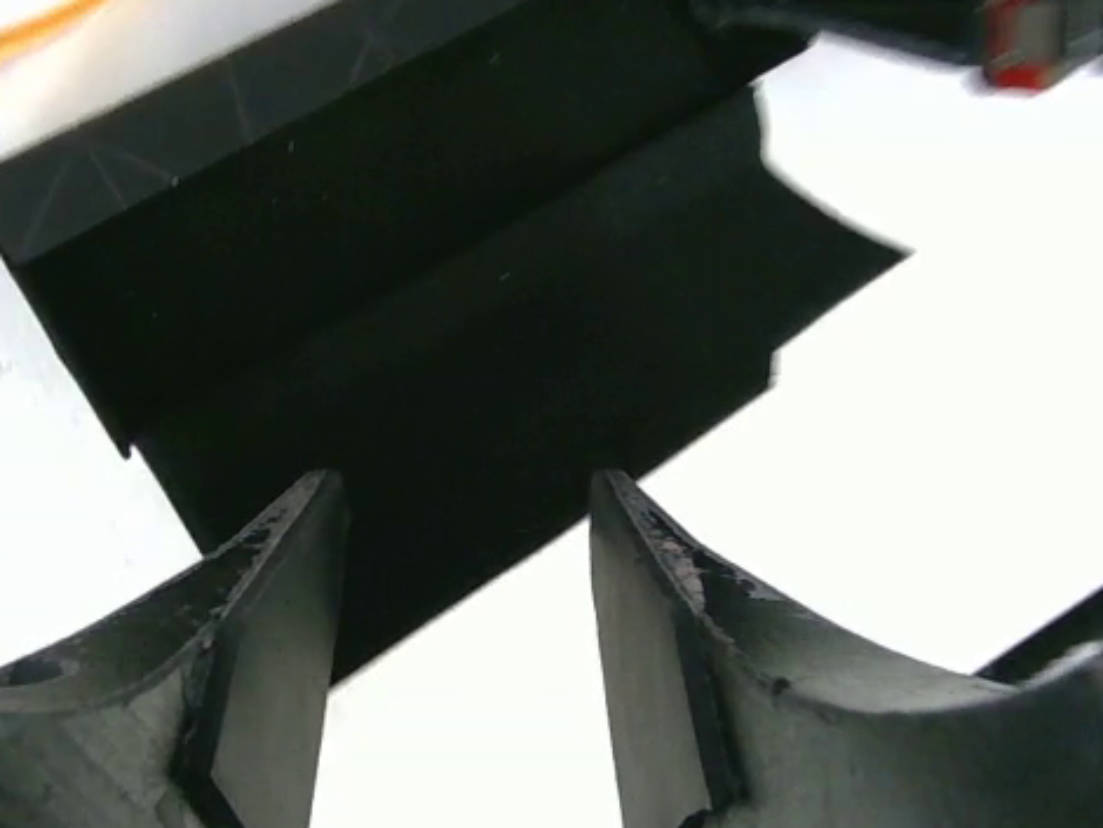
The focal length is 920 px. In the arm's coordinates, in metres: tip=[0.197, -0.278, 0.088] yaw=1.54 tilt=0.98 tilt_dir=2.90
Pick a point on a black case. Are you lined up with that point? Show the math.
Black case: at (416, 259)
Where the gripper would land if it went straight down: (375, 475)
Error right in the image: about 0.005 m
Error up in the image: about 0.047 m
Image right, in the arm's axes = (cos(yaw), sin(yaw)) = (cos(1.54), sin(1.54)) = (0.031, 1.000)
Image up, in the arm's axes = (-sin(yaw), cos(yaw)) = (-1.000, 0.031)
Move = error right * image right + error up * image up = 0.005 * (0.031, 1.000) + 0.047 * (-1.000, 0.031) = (-0.047, 0.006) m
Target = tip + move = (0.197, -0.278) + (-0.047, 0.006) = (0.150, -0.272) m
Length of the move = sqrt((-0.047)^2 + 0.006^2) = 0.047 m
Lined up (within 0.02 m)? 0.047 >= 0.02, so no
